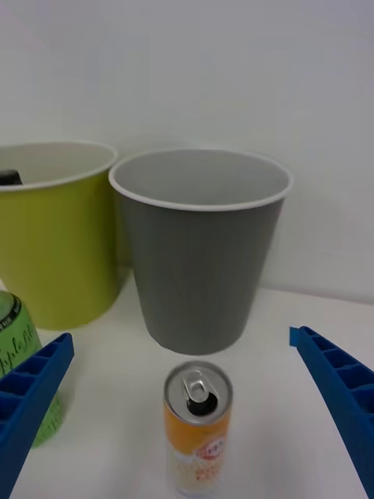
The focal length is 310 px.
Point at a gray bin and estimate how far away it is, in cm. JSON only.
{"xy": [199, 249], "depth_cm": 30.2}
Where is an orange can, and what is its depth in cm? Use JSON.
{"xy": [197, 437], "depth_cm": 21.3}
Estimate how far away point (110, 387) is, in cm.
37.1
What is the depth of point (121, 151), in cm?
46.2
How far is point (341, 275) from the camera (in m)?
0.49
